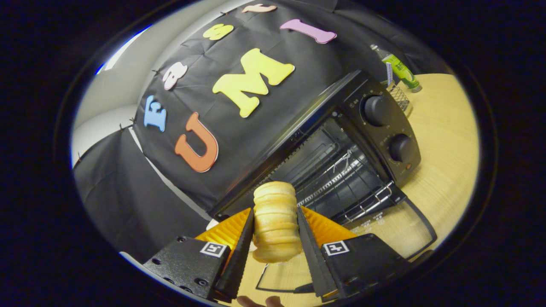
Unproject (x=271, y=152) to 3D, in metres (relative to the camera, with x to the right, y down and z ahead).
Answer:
(-0.005, -0.007, 0.128)

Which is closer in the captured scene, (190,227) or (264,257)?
(264,257)

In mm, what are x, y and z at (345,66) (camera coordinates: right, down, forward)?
(296, -455, 410)

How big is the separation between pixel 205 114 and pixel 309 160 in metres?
0.60

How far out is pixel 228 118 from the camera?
0.60m

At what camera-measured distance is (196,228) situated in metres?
0.68

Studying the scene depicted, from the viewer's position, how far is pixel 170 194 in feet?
2.36

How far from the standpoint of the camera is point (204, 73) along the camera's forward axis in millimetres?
592

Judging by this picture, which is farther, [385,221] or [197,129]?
[197,129]

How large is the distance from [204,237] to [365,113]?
0.17 metres

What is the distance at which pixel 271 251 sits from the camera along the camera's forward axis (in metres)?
0.09

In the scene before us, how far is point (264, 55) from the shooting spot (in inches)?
19.43

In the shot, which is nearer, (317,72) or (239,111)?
(317,72)

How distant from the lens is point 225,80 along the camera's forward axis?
57.7 cm

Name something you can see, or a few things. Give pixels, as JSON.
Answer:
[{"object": "pale wall", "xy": [115, 85]}, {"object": "bright bluish strip", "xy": [121, 51]}, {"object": "black cloth wall", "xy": [128, 201]}, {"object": "light wooden desk", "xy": [447, 140]}, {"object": "small wire basket", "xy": [399, 98]}, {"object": "green bottle", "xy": [401, 70]}]

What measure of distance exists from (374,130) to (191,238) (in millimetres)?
176

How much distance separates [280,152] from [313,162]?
23.0 centimetres

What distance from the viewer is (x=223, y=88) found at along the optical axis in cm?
58.6
